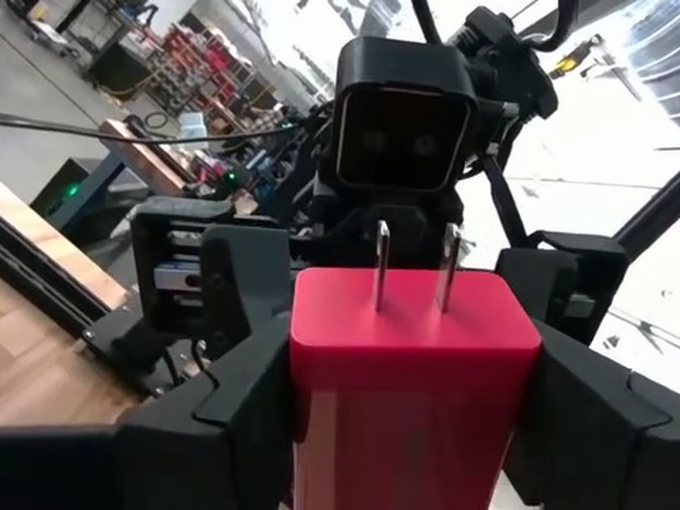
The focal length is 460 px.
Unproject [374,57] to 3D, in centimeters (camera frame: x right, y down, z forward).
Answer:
(1.2, -6.8, 15.8)

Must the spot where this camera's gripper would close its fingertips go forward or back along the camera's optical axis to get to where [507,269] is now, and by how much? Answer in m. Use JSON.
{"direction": "forward", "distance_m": 0.046}

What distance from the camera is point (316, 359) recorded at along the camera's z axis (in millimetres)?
78

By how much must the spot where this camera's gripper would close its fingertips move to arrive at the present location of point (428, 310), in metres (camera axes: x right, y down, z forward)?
(0.003, -0.009, -0.023)

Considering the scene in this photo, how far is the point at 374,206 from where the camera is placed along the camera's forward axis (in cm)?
17.6

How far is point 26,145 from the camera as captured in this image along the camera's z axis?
293.5 centimetres

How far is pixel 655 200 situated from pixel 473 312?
63.6 cm

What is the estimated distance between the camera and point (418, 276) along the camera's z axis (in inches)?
3.78

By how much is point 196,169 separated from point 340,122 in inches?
69.71

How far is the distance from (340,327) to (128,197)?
2.177 meters

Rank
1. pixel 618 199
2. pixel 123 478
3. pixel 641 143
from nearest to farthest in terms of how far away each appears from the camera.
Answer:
pixel 123 478 → pixel 641 143 → pixel 618 199

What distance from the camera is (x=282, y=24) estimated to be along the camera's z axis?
498.4 cm

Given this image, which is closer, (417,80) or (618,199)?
(417,80)

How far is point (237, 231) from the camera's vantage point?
14.9cm

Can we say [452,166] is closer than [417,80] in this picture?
No

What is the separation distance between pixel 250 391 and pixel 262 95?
5308 mm

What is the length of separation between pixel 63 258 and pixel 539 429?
741 mm

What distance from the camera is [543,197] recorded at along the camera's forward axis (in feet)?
14.761

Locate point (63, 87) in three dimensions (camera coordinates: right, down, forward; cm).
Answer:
(-253.7, -154.0, 425.9)

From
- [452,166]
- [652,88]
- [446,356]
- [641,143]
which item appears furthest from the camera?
[641,143]

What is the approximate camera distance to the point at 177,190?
1.557 metres

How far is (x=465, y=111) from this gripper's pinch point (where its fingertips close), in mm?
90

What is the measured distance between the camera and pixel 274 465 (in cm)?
8.3

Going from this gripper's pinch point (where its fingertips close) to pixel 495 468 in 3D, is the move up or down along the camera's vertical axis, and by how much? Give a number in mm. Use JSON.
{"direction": "down", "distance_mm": 24}

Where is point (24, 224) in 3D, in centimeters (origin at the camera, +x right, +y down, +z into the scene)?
(-45.1, -4.4, 66.5)

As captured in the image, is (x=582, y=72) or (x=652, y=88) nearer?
(x=652, y=88)
